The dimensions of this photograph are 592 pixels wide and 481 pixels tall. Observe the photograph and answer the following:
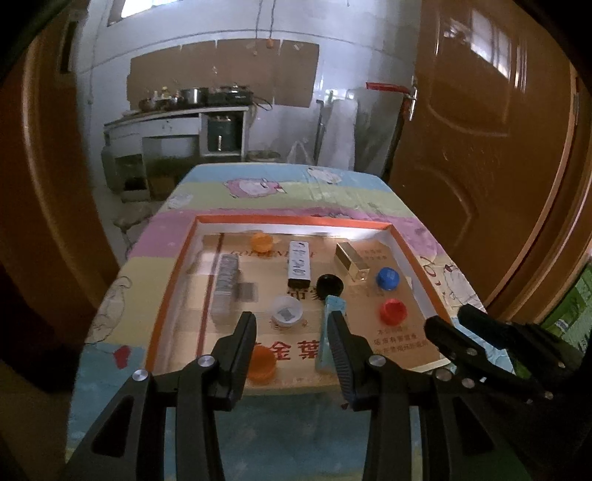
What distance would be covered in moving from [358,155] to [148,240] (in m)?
1.650

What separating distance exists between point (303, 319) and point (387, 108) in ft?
4.960

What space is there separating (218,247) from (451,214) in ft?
2.425

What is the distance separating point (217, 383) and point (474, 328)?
182mm

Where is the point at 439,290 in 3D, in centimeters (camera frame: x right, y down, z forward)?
(21.5, 4.6, 28.3)

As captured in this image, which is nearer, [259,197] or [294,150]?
[259,197]

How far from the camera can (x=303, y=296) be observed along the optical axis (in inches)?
9.69

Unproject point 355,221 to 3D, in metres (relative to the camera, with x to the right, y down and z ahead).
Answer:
(0.092, -0.055, 0.327)

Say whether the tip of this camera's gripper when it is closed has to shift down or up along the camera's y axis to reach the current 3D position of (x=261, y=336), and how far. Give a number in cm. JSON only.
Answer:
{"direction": "down", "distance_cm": 3.9}

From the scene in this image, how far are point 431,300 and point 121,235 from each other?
68.33 inches

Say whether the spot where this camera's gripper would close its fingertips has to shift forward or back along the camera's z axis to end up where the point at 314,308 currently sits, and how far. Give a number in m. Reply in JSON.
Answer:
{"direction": "forward", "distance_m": 0.107}

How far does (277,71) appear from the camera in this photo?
1465mm

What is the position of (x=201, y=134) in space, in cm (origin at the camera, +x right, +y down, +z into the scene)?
(-66.6, -90.4, 138.1)

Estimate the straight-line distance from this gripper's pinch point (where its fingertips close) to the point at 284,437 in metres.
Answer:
0.107

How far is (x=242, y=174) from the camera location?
20.21 inches

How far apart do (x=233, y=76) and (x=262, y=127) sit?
575 mm

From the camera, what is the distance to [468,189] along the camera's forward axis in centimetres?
53.5

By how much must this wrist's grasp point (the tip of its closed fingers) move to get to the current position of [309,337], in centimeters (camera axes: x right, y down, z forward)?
(1.6, 4.1, 8.1)

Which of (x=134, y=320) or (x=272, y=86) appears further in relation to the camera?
(x=272, y=86)

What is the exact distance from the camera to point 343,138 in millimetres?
1267

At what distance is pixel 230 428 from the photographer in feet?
0.454

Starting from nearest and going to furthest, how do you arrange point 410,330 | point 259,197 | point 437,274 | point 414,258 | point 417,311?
1. point 410,330
2. point 417,311
3. point 414,258
4. point 437,274
5. point 259,197

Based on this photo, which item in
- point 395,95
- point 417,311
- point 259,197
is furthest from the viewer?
point 395,95

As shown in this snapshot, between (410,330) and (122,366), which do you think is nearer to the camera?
(122,366)

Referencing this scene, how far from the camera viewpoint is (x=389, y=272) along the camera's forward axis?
26.9 cm

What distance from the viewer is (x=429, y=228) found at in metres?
0.764

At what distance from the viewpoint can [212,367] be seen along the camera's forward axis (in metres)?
0.074
